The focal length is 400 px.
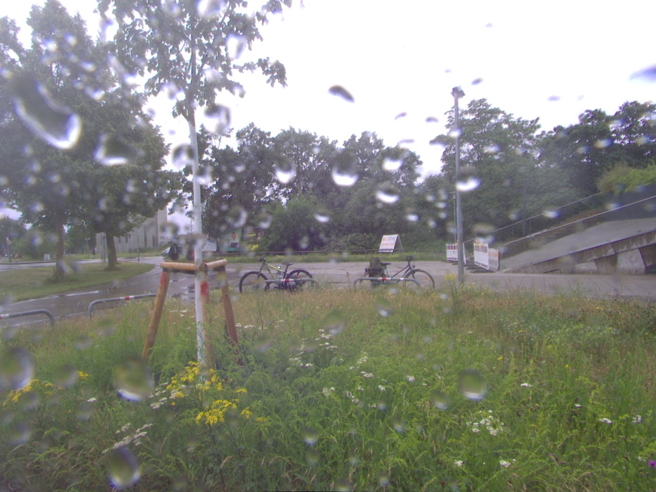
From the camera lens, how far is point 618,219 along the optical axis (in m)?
14.1

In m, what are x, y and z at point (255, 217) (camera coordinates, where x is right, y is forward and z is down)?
(-7.92, 43.35, -2.94)

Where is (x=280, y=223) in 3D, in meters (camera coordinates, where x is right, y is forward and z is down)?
(-5.10, 42.36, -2.32)

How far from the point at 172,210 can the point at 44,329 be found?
4401 centimetres

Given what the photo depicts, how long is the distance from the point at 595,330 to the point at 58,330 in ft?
22.7

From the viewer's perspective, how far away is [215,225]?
4958 centimetres

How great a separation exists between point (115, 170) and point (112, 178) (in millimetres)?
333

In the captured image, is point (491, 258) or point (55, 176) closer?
point (55, 176)

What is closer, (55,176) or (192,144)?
(192,144)

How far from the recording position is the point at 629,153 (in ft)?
130

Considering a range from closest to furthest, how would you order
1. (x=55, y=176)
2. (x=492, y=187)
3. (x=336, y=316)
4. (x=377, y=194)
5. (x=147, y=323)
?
(x=147, y=323), (x=336, y=316), (x=55, y=176), (x=492, y=187), (x=377, y=194)

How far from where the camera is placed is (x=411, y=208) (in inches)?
1570

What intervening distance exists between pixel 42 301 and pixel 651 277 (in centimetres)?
1794

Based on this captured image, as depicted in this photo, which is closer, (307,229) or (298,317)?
(298,317)

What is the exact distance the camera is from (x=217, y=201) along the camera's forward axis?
179 ft

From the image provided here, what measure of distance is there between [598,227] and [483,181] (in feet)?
89.6

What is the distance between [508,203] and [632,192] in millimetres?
22503

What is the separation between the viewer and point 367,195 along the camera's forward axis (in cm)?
4339

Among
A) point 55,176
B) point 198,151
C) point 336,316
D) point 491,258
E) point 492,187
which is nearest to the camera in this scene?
point 198,151

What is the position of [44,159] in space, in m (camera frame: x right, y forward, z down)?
(-10.33, 14.15, -3.04)

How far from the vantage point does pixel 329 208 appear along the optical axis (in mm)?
49695

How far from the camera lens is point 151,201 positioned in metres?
29.3

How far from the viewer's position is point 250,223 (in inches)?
1869
